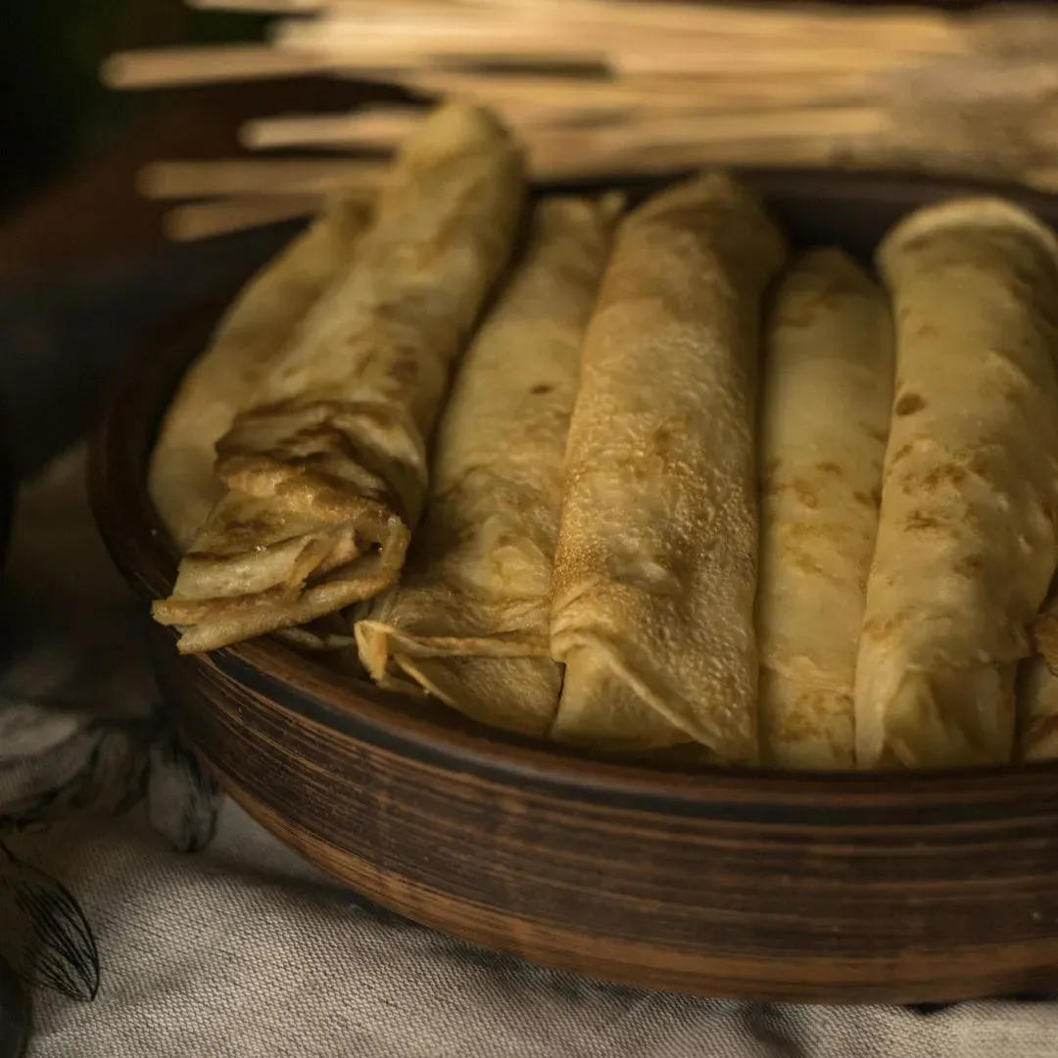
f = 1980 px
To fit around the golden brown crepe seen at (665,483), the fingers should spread 35 millimeters.
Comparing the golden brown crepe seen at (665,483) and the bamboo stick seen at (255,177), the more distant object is the bamboo stick.
